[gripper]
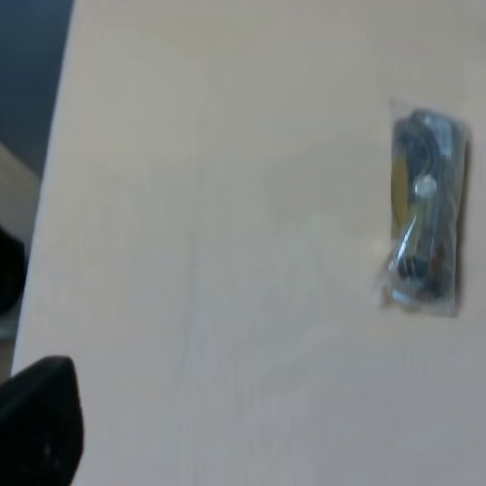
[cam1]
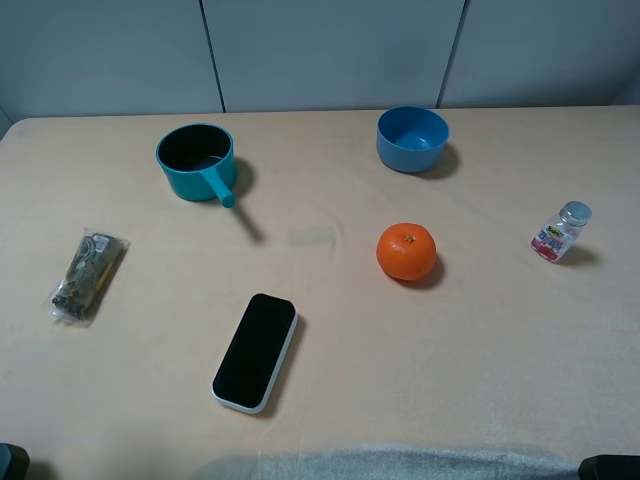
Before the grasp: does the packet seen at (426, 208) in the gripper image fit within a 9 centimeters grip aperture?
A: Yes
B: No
A
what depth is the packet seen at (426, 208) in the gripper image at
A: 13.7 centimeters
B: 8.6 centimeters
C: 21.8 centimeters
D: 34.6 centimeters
D
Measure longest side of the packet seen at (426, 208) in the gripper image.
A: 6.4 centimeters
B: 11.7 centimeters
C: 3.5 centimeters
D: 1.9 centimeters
B
